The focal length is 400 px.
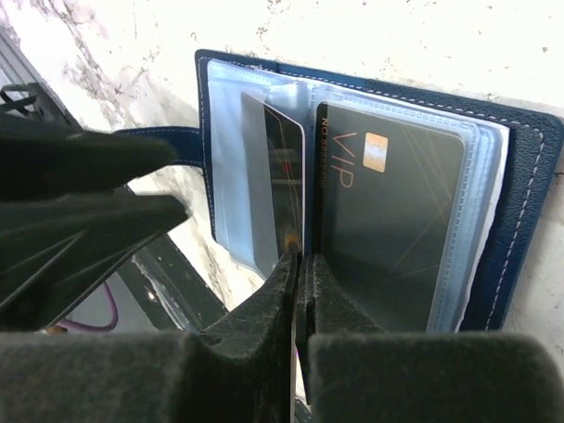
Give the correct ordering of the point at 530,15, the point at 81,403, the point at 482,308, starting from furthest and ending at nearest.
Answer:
the point at 482,308 → the point at 530,15 → the point at 81,403

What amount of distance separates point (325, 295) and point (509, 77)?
7.1cm

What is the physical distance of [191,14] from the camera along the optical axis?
194 millimetres

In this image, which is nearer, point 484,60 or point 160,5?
point 484,60

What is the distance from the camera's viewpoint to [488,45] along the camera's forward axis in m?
0.096

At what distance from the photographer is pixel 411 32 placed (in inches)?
4.38

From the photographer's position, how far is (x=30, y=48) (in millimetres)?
440

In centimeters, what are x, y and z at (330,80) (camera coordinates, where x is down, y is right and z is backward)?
(-4.5, 1.7, -13.7)

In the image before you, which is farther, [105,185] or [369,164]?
[105,185]

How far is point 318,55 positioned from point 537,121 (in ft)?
0.254

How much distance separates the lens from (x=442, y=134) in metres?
0.103

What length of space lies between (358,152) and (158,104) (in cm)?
16.4

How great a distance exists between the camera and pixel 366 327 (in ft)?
0.258

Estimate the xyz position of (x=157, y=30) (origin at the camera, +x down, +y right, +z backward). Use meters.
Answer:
(-0.098, -0.067, -0.224)

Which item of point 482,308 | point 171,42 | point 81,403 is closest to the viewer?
point 81,403

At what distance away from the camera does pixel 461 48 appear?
102mm

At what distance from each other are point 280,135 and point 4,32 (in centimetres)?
52.1

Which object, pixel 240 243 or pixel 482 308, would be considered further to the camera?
pixel 240 243

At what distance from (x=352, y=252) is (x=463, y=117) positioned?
6.0cm

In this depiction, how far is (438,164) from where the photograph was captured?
10.6 centimetres

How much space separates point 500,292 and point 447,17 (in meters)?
0.076

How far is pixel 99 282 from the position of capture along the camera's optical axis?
17.5 centimetres

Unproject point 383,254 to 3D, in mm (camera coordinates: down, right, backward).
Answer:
(14, 34, -130)
